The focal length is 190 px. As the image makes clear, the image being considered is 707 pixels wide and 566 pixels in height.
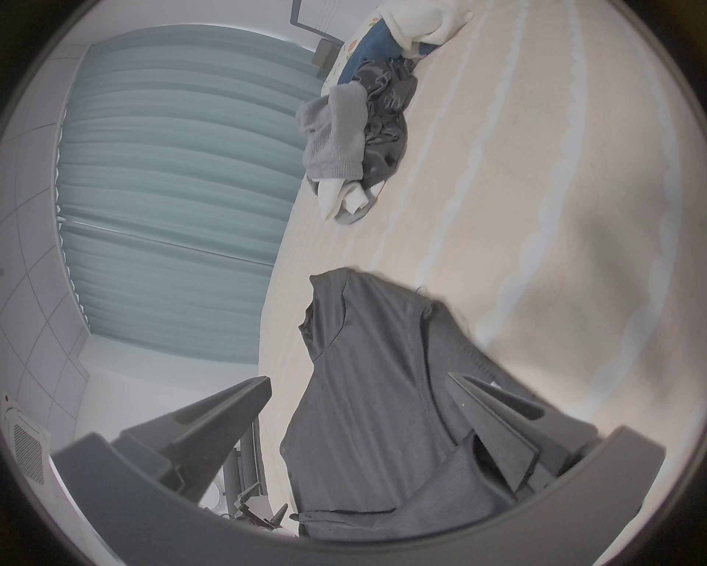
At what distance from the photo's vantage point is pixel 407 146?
218 mm

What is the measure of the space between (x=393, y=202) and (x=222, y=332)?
8.165 ft

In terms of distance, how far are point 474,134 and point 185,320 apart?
260.8 centimetres

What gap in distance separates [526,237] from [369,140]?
212 millimetres

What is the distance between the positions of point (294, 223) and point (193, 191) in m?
1.072

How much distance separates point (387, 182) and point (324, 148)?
0.319ft

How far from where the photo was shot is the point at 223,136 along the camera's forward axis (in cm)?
101.2

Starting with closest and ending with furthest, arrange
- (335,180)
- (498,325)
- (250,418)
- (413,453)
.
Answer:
(250,418) < (498,325) < (413,453) < (335,180)

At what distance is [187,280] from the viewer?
4.929 feet

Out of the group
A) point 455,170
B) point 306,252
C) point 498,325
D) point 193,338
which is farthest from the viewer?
point 193,338

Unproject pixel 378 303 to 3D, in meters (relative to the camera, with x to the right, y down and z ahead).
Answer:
(0.028, 0.022, 0.205)

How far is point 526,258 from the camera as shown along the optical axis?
0.308ft

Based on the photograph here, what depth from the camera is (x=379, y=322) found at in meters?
0.196

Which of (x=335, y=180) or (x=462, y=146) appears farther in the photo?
(x=335, y=180)

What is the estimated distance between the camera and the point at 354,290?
237 millimetres

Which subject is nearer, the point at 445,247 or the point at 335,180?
the point at 445,247

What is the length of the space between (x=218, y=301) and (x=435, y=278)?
217.9cm

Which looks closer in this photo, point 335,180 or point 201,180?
point 335,180

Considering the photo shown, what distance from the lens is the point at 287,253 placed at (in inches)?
35.04

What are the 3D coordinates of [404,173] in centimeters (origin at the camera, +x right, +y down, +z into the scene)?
(6.4, -13.8, 21.6)

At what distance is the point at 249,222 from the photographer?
1.436 meters

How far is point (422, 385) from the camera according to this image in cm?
14.0

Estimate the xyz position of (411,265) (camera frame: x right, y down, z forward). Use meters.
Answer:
(0.058, -0.017, 0.184)
